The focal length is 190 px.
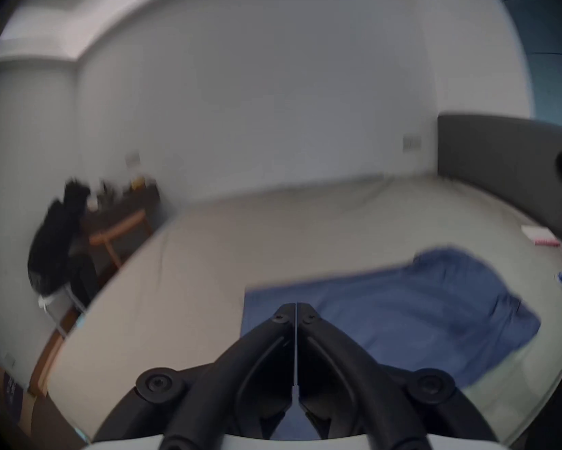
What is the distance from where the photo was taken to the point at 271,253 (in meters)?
0.627

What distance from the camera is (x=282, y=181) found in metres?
1.318

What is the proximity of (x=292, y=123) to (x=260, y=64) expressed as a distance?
0.466m

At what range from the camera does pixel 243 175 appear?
1303 millimetres

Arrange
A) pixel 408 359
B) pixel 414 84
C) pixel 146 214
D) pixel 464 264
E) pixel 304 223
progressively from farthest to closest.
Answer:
pixel 146 214
pixel 414 84
pixel 304 223
pixel 464 264
pixel 408 359

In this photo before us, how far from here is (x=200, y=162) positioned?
125.7cm

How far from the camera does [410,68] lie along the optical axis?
887mm

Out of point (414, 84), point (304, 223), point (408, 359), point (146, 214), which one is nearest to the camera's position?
point (408, 359)

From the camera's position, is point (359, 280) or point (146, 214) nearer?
point (359, 280)

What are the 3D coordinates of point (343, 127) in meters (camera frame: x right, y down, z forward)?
(0.411, -0.653, 1.138)

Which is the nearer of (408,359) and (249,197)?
(408,359)

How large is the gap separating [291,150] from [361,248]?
887mm

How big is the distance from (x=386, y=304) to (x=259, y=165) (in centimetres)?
114.0

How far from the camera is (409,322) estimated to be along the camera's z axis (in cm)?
30.7

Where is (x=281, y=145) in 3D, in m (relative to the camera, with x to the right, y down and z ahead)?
(0.000, -0.524, 1.207)

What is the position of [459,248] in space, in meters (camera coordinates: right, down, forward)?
(0.570, 0.080, 0.440)

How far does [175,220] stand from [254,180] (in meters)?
0.594

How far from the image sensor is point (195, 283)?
1.780ft

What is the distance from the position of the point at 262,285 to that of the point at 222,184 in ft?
3.322

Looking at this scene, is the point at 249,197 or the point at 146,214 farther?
the point at 146,214

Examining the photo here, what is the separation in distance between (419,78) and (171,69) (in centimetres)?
182.1

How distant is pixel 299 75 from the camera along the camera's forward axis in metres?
0.993

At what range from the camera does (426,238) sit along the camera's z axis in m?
0.529
